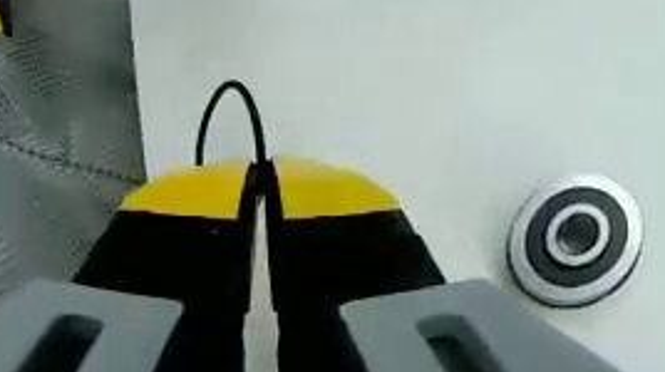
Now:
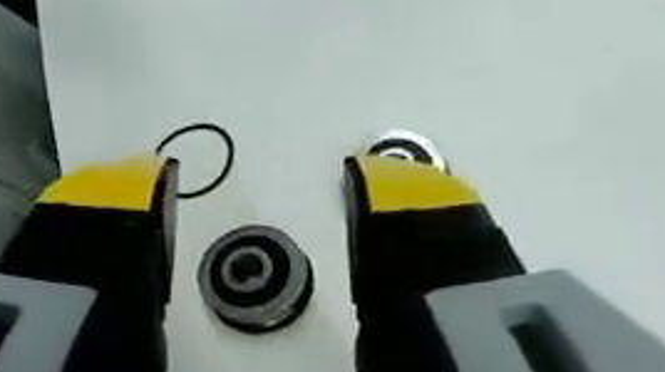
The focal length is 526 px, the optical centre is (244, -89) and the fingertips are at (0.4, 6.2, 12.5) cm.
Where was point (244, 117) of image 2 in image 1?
[362, 89]
